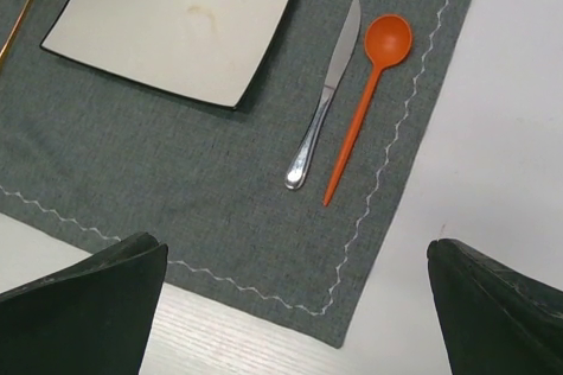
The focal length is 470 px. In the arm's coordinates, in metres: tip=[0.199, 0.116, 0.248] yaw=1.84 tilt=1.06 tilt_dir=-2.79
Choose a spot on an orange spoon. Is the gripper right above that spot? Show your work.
Orange spoon: at (389, 38)
Where the gripper would land: (340, 260)
Offset right in the picture ≈ 0.045 m
Offset up in the picture ≈ 0.192 m
Picture right, in the arm's axes = (cos(yaw), sin(yaw)) = (cos(1.84), sin(1.84)) = (-0.266, 0.964)
Picture up, in the arm's axes = (-sin(yaw), cos(yaw)) = (-0.964, -0.266)
Move = offset right · picture right + offset up · picture up = 0.045 · (-0.266, 0.964) + 0.192 · (-0.964, -0.266) = (-0.197, -0.008) m
Goal = tip + move = (0.199, 0.116) + (-0.197, -0.008) = (0.002, 0.108) m
Distance to move = √((-0.197)² + (-0.008)²) = 0.197 m
Lined up (within 0.02 m)? 0.197 ≥ 0.02, so no
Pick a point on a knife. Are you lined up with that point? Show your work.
Knife: at (349, 33)
Where the gripper would land: (340, 260)
Offset right in the picture ≈ 0.010 m
Offset up in the picture ≈ 0.204 m
Picture right, in the arm's axes = (cos(yaw), sin(yaw)) = (cos(1.84), sin(1.84)) = (-0.266, 0.964)
Picture up, in the arm's axes = (-sin(yaw), cos(yaw)) = (-0.964, -0.266)
Move = offset right · picture right + offset up · picture up = 0.010 · (-0.266, 0.964) + 0.204 · (-0.964, -0.266) = (-0.199, -0.045) m
Goal = tip + move = (0.199, 0.116) + (-0.199, -0.045) = (0.000, 0.071) m
Distance to move = √((-0.199)² + (-0.045)²) = 0.204 m
Lined up (within 0.02 m)? 0.204 ≥ 0.02, so no
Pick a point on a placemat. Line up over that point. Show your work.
Placemat: at (85, 154)
Where the gripper would land: (340, 260)
Offset right in the picture ≈ -0.238 m
Offset up in the picture ≈ 0.097 m
Picture right, in the arm's axes = (cos(yaw), sin(yaw)) = (cos(1.84), sin(1.84)) = (-0.266, 0.964)
Picture up, in the arm's axes = (-sin(yaw), cos(yaw)) = (-0.964, -0.266)
Move = offset right · picture right + offset up · picture up = -0.238 · (-0.266, 0.964) + 0.097 · (-0.964, -0.266) = (-0.030, -0.255) m
Goal = tip + move = (0.199, 0.116) + (-0.030, -0.255) = (0.169, -0.139) m
Distance to move = √((-0.030)² + (-0.255)²) = 0.257 m
Lined up to begin with (within 0.02 m)? 0.257 ≥ 0.02, so no
